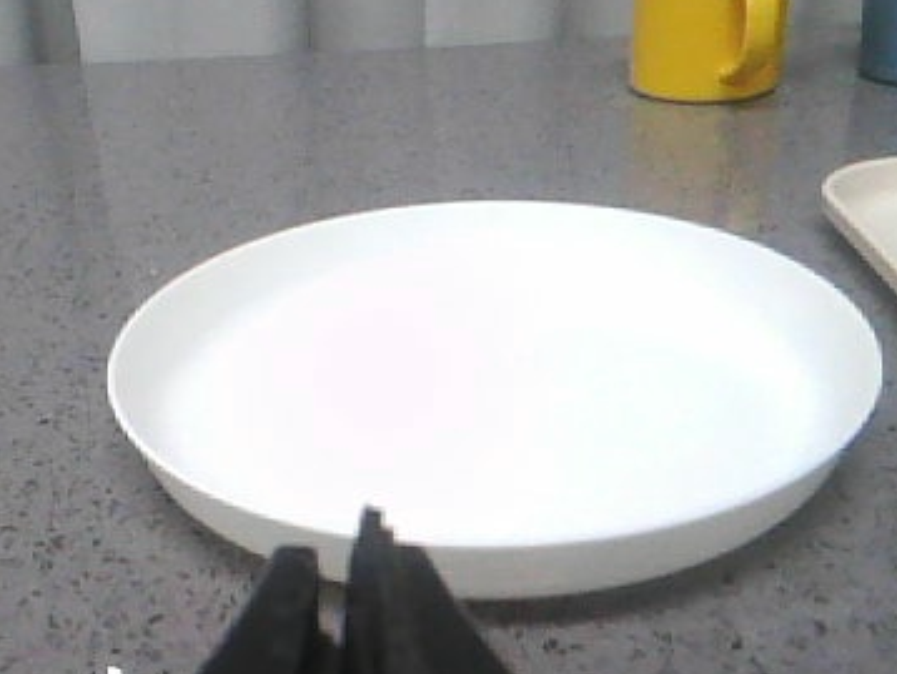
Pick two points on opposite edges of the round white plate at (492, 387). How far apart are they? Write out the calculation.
Physical size ≈ 16.8 cm
Edge pixels: (108, 400), (878, 400)
Size in pixels = 878 − 108 = 770 px
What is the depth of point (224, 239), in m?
0.436
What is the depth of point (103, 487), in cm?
28.6
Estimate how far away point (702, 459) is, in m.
0.278
